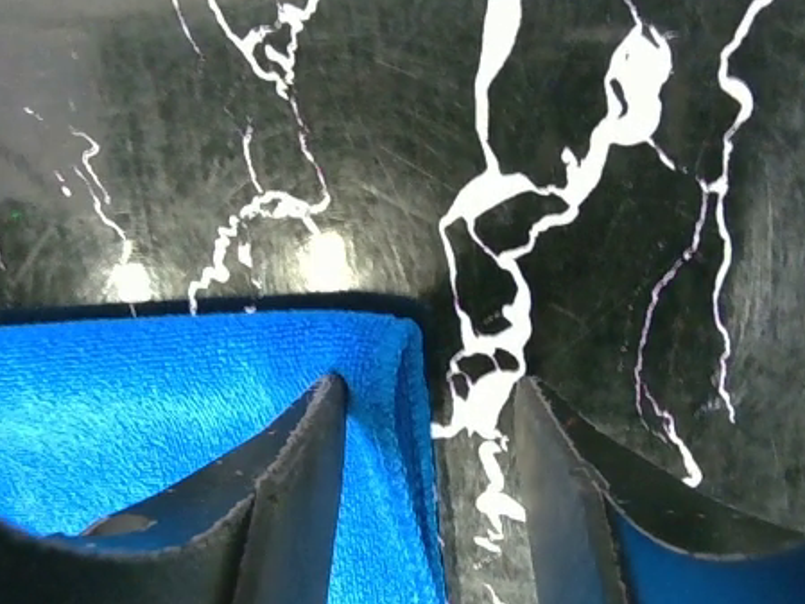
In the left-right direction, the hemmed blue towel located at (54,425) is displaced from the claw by 9.4 centimeters to the left.
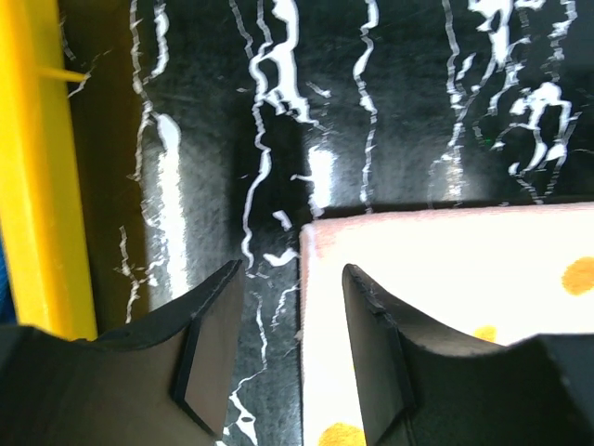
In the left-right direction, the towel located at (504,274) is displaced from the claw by 12.0 centimeters to the right.
